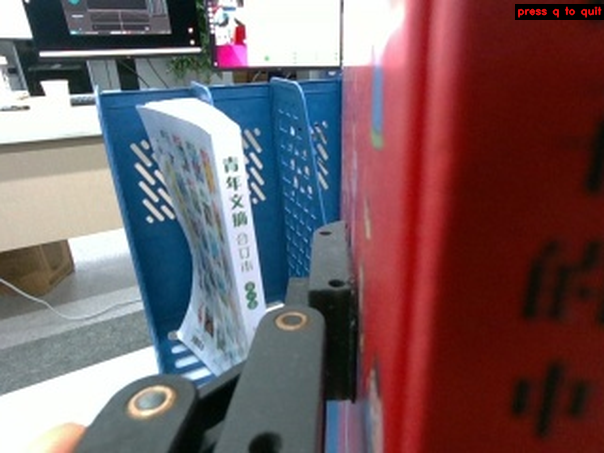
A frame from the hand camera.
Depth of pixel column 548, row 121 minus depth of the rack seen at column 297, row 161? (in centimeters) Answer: -38.8
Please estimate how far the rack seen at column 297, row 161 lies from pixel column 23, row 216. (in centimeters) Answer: 132.8
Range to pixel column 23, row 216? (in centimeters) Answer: 139.9
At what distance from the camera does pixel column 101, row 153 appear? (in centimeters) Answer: 142.0
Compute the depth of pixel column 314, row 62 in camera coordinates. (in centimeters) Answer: 202.0
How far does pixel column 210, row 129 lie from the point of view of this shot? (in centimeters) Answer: 23.9
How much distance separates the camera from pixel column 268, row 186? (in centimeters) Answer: 48.0
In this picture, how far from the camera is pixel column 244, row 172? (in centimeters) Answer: 24.4
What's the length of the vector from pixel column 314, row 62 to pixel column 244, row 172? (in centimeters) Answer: 194.1
